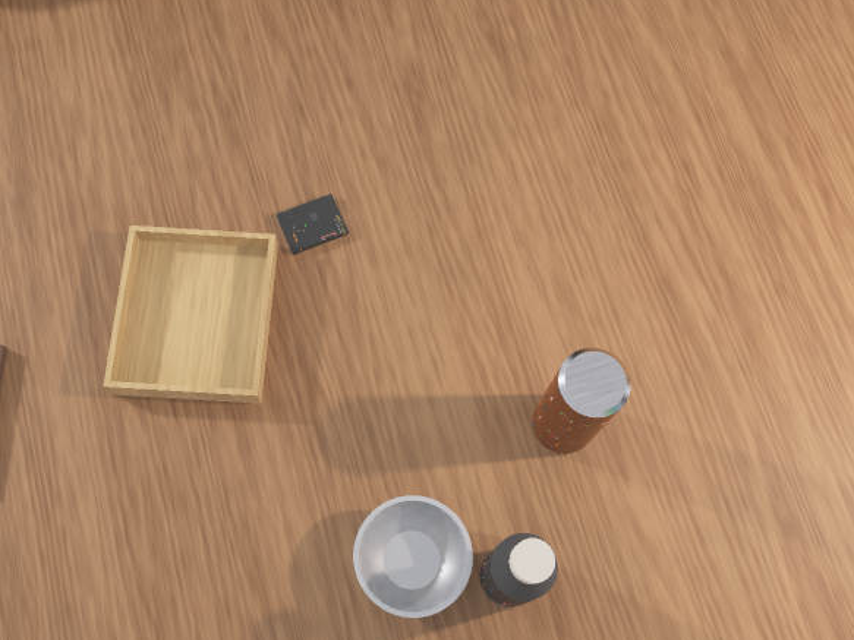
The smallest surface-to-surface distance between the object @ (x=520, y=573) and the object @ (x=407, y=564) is 10 millimeters.
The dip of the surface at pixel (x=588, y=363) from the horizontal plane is 0 deg.
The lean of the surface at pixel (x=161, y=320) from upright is 90 deg.
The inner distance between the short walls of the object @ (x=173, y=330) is 138 millimeters.
